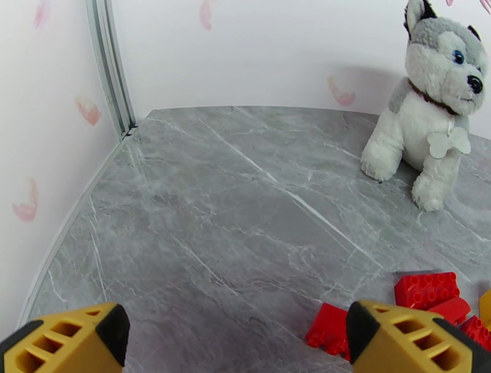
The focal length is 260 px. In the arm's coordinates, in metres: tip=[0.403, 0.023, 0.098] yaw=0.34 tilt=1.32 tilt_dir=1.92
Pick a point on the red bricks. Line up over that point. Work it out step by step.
Red bricks: pixel (427, 289)
Spot straight below the gripper: (247, 359)
Error right in the picture: about 0.148 m
Error up in the picture: about 0.024 m
Picture right, in the arm's axes = (cos(yaw), sin(yaw)) = (cos(0.34), sin(0.34)) = (0.943, 0.333)
Picture up, in the arm's axes = (-sin(yaw), cos(yaw)) = (-0.333, 0.943)
Move = error right * picture right + error up * picture up = 0.148 * (0.943, 0.333) + 0.024 * (-0.333, 0.943) = (0.132, 0.072) m
New position = tip + move = (0.403, 0.023) + (0.132, 0.072) = (0.535, 0.095) m
Length of the move = sqrt(0.132^2 + 0.072^2) = 0.150 m
Lined up before moving (within 0.02 m)? 0.150 >= 0.02, so no
